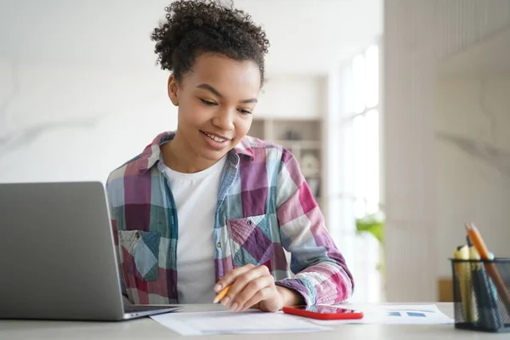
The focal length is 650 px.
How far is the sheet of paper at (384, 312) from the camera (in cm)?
112.4
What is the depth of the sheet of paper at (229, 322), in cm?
102.4
